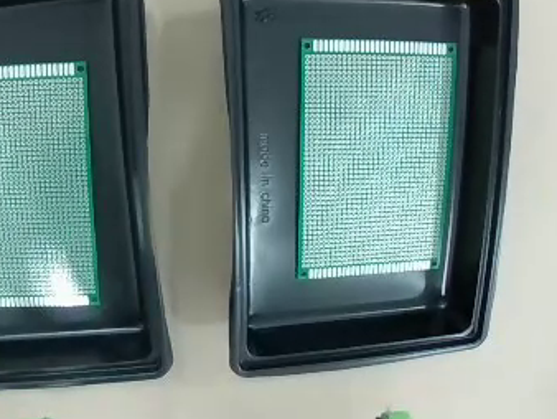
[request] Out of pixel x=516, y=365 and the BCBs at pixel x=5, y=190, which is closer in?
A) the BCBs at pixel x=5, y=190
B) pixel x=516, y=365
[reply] A)
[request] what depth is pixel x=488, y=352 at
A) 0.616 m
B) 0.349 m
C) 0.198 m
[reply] B)
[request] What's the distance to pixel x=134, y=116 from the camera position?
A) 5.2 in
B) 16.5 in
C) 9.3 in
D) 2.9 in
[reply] C)
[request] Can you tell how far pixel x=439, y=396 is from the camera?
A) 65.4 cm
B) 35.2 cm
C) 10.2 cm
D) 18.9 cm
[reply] B)
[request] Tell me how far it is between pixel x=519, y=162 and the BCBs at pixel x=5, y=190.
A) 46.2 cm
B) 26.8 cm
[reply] B)
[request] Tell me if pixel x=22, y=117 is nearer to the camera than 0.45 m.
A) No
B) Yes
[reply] B)
